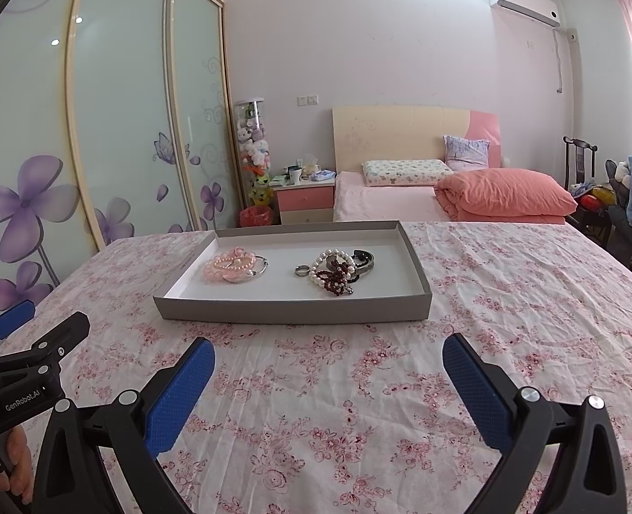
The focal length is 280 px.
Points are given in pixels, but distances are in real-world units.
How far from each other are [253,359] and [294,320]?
6.1 cm

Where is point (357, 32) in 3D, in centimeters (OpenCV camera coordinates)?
(31.3, -186.3, 170.0)

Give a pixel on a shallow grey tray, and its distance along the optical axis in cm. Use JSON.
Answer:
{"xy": [294, 313], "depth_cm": 28.1}

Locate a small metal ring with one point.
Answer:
(301, 271)

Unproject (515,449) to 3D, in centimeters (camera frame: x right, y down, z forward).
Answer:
(4.5, 4.4, 3.8)

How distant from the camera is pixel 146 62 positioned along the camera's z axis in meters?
1.019

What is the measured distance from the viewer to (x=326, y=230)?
0.459m

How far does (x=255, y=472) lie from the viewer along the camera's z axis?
149 millimetres

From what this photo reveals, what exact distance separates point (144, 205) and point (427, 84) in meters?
2.254

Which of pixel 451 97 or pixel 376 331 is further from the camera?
pixel 451 97

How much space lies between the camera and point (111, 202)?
0.974m

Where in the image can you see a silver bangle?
(263, 268)

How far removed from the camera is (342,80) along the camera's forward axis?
1.932 metres

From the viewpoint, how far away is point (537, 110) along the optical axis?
172.3 cm

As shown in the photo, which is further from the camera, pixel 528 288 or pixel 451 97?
pixel 451 97

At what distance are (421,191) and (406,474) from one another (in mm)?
1745

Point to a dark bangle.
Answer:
(365, 261)

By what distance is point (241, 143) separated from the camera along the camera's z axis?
2.068 meters

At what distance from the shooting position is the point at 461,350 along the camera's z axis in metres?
0.085

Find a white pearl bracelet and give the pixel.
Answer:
(325, 261)

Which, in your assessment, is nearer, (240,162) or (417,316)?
(417,316)

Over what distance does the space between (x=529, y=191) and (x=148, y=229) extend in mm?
1917
